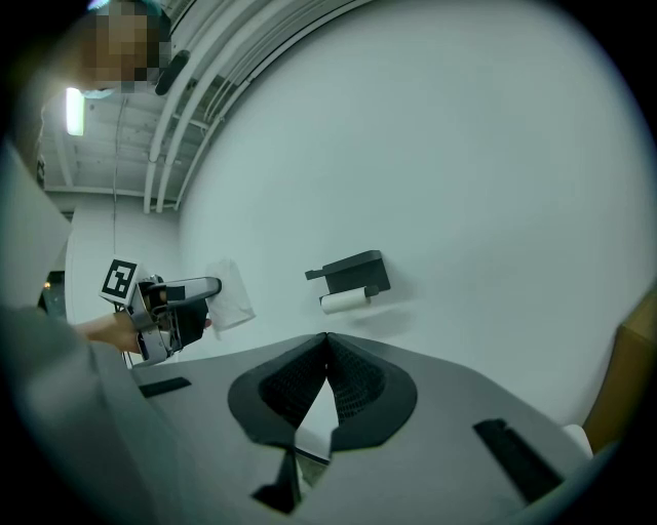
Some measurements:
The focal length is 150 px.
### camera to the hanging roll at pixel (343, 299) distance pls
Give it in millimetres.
313

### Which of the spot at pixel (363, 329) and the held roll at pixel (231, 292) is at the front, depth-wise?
held roll at pixel (231, 292)

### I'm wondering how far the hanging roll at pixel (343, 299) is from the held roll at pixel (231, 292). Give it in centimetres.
20.8

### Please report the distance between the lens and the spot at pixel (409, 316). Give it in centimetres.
33.0

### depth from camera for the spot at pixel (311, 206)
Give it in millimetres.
463

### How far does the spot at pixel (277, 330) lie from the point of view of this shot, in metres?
0.570

